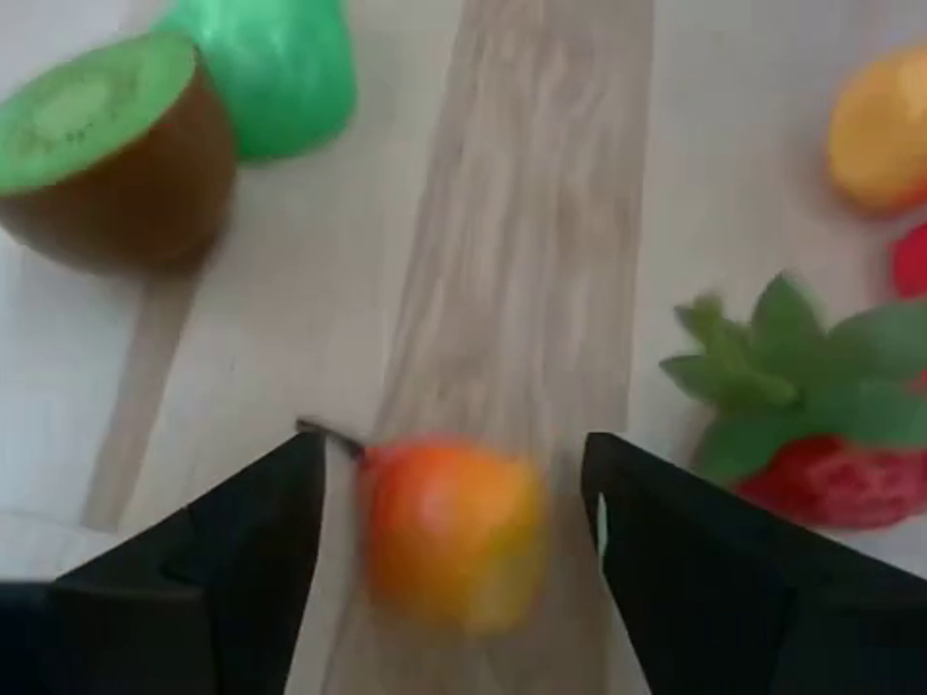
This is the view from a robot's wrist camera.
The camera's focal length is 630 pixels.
- Check which of the small orange-red fruit at x=450, y=531 and the green fruit at x=261, y=70 is farther from the camera.
[A] the green fruit
[B] the small orange-red fruit
- A
- For my depth test, please say which of the orange fruit at x=918, y=116 and the strawberry is the farther object.
[A] the orange fruit
[B] the strawberry
- A
- Would a ruler show the small orange-red fruit at x=450, y=531 as wider than 1 centimeter?
[A] Yes
[B] No
- A
